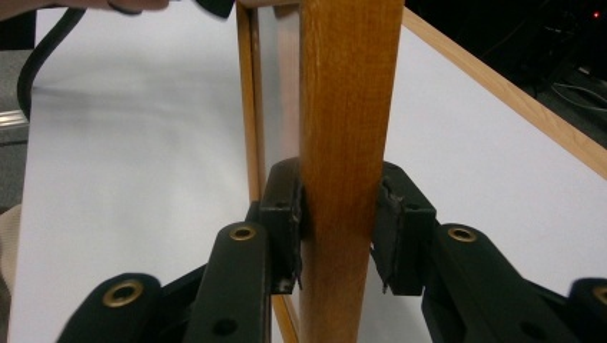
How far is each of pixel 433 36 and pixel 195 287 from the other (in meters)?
0.573

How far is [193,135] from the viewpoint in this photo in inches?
11.64

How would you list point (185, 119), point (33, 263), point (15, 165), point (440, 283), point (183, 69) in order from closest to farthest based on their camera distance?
1. point (440, 283)
2. point (33, 263)
3. point (185, 119)
4. point (183, 69)
5. point (15, 165)

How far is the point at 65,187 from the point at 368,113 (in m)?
0.265

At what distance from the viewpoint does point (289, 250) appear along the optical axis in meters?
0.074

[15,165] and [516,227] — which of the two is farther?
[15,165]

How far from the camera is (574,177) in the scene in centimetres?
31.2

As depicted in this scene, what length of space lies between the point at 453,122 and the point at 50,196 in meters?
0.388

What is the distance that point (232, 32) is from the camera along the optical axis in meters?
0.430

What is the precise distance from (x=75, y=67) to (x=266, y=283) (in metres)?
0.401

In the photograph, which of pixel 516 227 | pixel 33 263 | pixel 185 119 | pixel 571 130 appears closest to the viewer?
pixel 33 263

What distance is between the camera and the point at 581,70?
5.928 feet

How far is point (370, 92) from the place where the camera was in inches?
2.88

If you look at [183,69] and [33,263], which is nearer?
[33,263]

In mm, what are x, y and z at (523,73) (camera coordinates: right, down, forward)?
(1086, -482, 1522)

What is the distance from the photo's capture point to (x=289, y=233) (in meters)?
0.073

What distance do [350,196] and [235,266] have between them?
3.7 cm

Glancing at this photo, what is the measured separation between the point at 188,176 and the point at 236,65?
17.7 centimetres

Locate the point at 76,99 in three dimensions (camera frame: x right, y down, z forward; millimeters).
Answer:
(-227, -72, 310)

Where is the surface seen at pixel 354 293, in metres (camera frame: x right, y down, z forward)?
(0.016, 0.039, 0.098)

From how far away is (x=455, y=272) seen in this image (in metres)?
0.060

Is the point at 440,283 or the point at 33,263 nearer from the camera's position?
the point at 440,283

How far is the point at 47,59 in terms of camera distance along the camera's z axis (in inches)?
13.68
